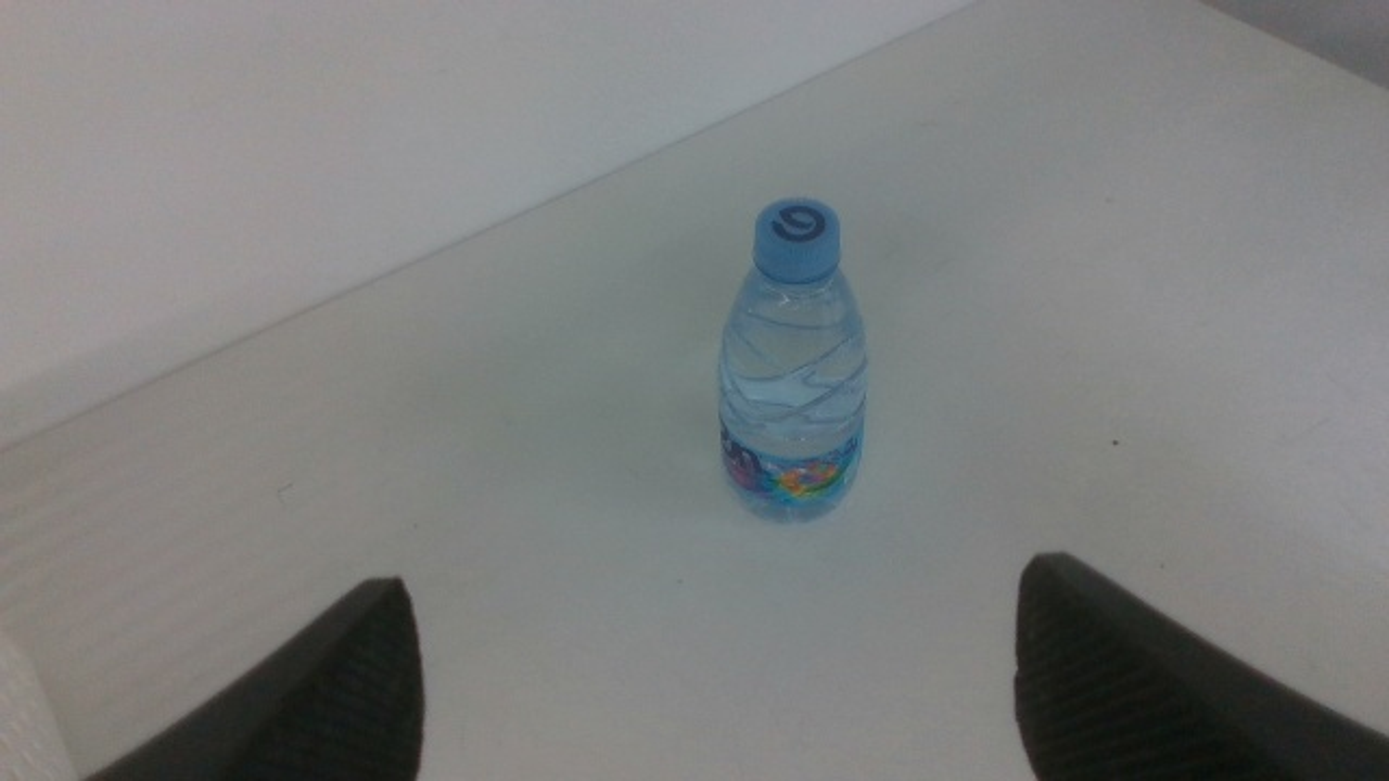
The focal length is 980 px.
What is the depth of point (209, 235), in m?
0.524
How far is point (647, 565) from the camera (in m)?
0.456
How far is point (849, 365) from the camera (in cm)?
39.3
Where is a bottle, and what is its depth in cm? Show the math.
Location: (793, 356)
Edges: (719, 359), (867, 359)
Apparent size = 867 − 719 = 148 px
True size ≈ 6.1 cm
Distance from the camera = focal length × true size / apparent size = 980 × 6.1 / 148 = 40.4 cm
